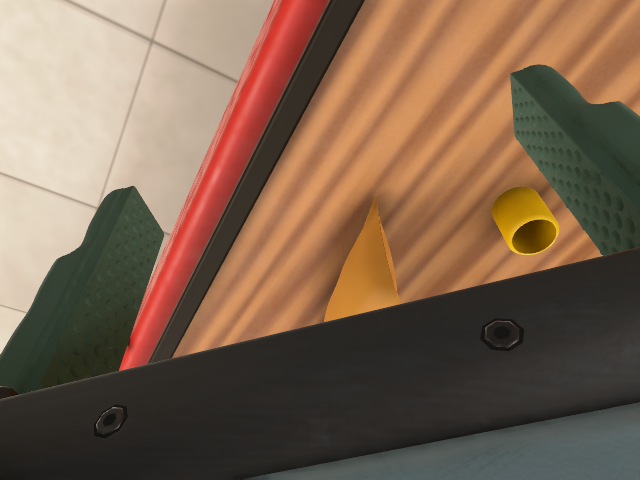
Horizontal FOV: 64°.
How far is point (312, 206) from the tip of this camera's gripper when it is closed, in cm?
49.8

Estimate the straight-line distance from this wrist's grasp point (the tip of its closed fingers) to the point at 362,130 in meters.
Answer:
0.451

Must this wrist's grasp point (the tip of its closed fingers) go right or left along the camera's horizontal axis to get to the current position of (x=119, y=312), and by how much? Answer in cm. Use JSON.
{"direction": "left", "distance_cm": 5.0}

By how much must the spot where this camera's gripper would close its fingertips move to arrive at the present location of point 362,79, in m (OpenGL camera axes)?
(0.046, 0.150, -0.399)

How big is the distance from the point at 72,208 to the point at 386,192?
1360 millimetres

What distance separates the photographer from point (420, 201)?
65.0 centimetres

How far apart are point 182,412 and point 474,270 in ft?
2.310

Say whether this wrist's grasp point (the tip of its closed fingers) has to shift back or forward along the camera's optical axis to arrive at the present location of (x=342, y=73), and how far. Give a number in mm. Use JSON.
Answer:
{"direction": "forward", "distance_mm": 394}

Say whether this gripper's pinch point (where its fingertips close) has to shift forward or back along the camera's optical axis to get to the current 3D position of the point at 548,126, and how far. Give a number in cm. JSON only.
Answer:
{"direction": "back", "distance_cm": 3.4}

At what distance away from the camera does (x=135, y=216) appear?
0.486 ft

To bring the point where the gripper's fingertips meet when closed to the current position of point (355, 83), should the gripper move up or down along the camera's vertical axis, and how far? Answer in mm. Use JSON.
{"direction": "up", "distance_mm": 146}

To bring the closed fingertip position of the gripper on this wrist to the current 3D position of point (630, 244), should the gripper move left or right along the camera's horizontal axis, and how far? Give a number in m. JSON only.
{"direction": "right", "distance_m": 0.055}

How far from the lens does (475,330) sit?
2.37 inches

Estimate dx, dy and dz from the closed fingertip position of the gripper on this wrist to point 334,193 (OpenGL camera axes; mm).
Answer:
(18, 35, -487)

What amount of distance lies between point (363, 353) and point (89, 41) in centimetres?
152.3

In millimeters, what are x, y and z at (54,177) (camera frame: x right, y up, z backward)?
(-829, 195, -1594)

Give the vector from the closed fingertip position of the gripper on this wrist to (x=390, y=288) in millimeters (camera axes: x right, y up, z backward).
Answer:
(71, -73, -367)

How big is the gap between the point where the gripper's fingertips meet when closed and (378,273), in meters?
0.404

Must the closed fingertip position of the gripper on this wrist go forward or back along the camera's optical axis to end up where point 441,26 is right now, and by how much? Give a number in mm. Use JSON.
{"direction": "forward", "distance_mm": 369}

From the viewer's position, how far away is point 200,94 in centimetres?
144.8
